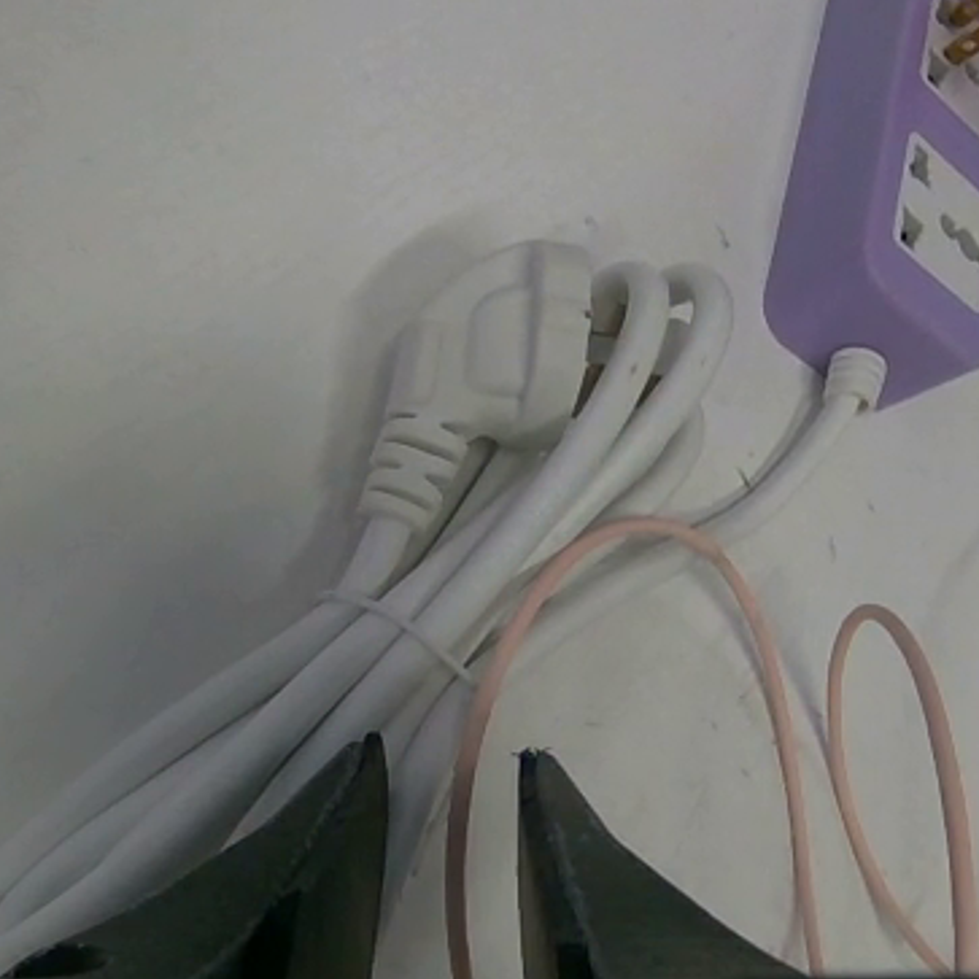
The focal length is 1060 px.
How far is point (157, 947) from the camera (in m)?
0.079
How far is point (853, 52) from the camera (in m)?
0.261
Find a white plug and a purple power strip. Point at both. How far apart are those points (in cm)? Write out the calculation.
White plug: pixel (492, 357), depth ≈ 17.0 cm
Purple power strip: pixel (848, 287), depth ≈ 23.5 cm
Gap across the image ≈ 8.7 cm
Depth gap = 23.5 − 17.0 = 6.5 cm
Total distance = √(gap across the image² + depth gap²) = √(8.7² + 6.5²) = 10.9 cm
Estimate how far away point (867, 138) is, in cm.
24.2
